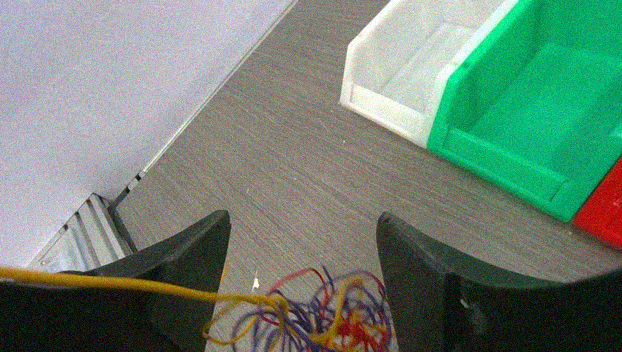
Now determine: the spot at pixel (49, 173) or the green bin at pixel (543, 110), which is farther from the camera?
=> the spot at pixel (49, 173)
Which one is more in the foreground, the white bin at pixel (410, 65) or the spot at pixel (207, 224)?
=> the spot at pixel (207, 224)
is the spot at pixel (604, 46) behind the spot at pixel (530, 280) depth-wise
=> yes
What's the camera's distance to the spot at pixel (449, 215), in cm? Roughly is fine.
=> approx. 28 cm
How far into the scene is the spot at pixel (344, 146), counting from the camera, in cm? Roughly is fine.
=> approx. 37 cm
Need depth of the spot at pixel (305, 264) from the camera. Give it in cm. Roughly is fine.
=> approx. 32 cm
